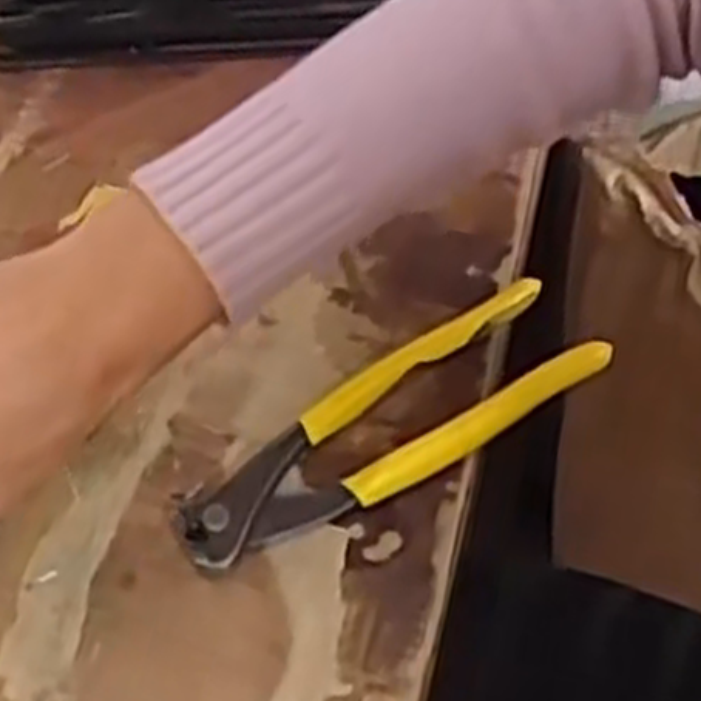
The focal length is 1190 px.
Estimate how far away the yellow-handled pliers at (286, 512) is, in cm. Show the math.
Opposite edges: (199, 568), (599, 340)
Actual span parallel to the image plane ≈ 16.4 cm
Apparent span = sqrt((599 - 199)^2 + (568 - 340)^2) = 460 px
Distance from the camera = focal length * actual span / apparent span = 1190 * 16.4 / 460 = 42.4 cm
